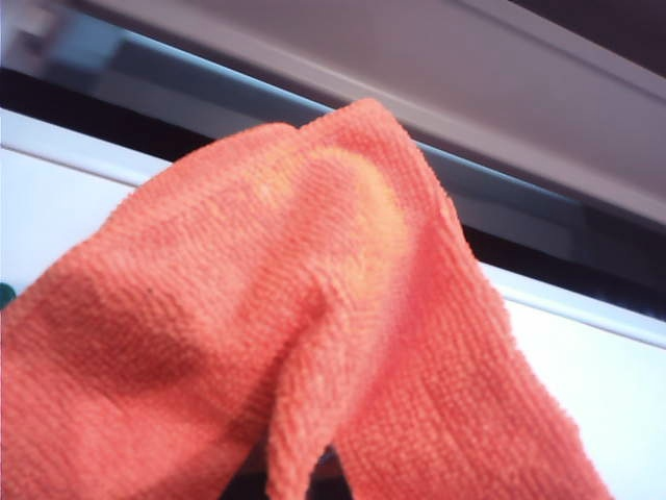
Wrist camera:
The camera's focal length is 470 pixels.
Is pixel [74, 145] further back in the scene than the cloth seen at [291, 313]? Yes.
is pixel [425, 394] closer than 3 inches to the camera No.
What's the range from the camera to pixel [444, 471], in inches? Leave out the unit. 3.8
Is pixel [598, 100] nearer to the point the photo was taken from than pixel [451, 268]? No.
